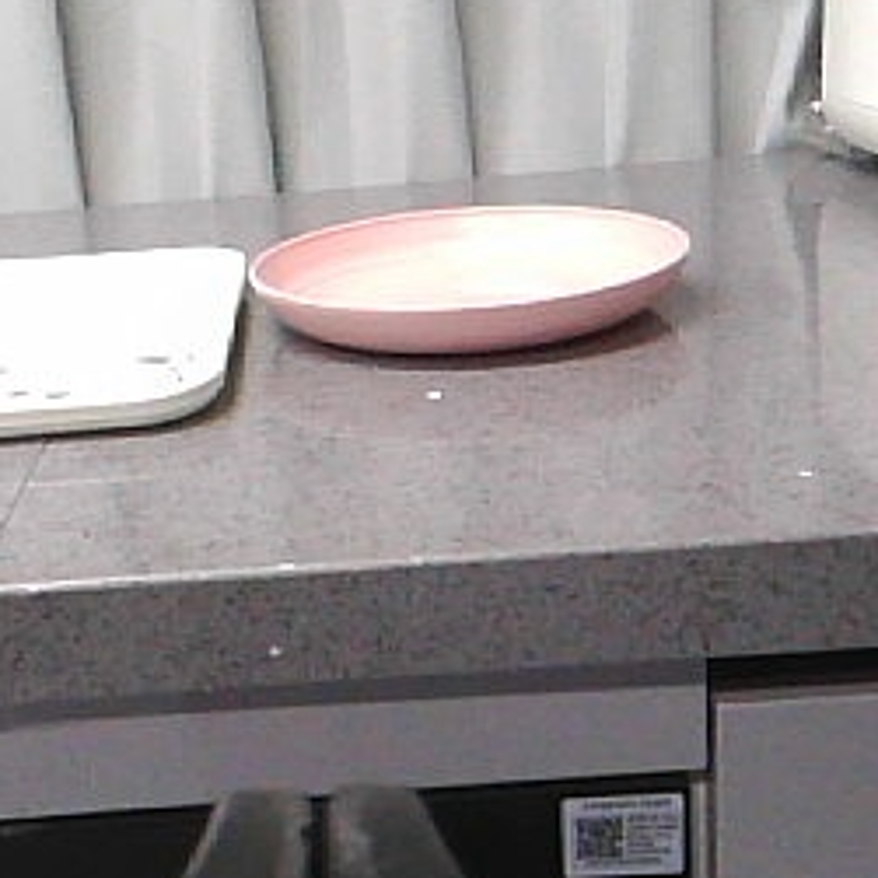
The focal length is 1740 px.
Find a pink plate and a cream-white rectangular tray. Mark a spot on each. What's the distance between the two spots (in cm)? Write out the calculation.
Pink plate: at (456, 278), depth ≈ 83.6 cm
Cream-white rectangular tray: at (92, 372), depth ≈ 73.6 cm
Offset across the image ≈ 17.0 cm
Depth offset = 83.6 − 73.6 = 10.0 cm
Distance = √(offset across the image² + depth offset²) = √(17.0² + 10.0²) = 19.7 cm
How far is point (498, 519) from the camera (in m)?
0.56
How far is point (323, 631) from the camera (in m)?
0.53
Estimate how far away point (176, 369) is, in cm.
73.0
